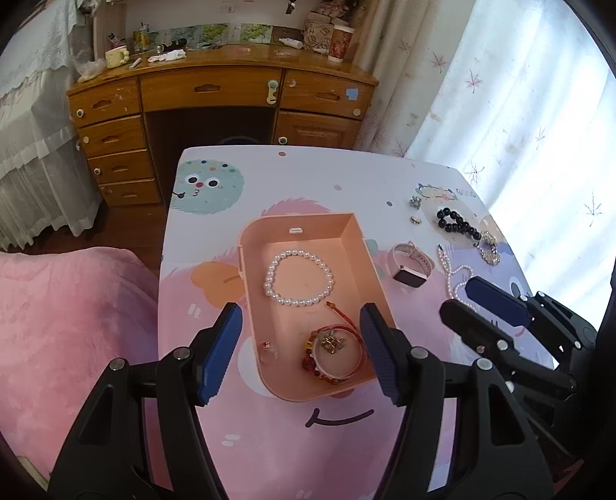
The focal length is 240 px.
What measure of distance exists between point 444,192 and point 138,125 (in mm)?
1015

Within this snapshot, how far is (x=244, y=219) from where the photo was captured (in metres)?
0.299

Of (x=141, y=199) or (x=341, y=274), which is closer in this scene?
(x=341, y=274)

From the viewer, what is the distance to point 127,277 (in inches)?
15.64

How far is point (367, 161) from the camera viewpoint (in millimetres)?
440

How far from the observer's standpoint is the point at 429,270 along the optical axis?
30.0 cm

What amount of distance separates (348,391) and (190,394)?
0.631 feet

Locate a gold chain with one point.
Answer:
(489, 248)

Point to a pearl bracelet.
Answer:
(298, 277)

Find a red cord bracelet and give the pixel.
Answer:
[335, 356]

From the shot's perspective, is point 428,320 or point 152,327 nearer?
point 428,320

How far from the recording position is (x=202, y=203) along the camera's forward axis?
300 millimetres

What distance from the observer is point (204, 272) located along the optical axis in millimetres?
245

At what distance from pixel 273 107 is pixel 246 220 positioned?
25.41 inches

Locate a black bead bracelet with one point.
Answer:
(456, 225)

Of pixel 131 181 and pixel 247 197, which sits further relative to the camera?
pixel 131 181

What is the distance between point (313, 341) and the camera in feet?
0.715

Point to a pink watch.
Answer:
[410, 265]

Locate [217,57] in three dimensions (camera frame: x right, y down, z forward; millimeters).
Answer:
(-286, -626, 585)

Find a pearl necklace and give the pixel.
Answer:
[458, 277]

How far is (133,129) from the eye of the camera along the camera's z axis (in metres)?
0.659

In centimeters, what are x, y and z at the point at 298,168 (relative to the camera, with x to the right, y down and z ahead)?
(-0.5, -12.1, 38.1)

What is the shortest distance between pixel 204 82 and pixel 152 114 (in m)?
0.249
